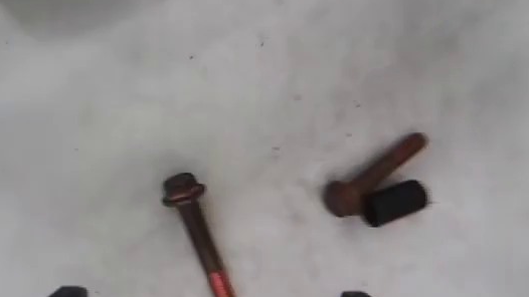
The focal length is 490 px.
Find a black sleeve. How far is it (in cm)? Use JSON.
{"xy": [393, 202], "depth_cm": 25.7}
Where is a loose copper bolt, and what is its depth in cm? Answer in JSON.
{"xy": [201, 244], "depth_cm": 22.9}
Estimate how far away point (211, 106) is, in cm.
23.6
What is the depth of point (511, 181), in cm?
31.2
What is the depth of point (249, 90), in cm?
24.2
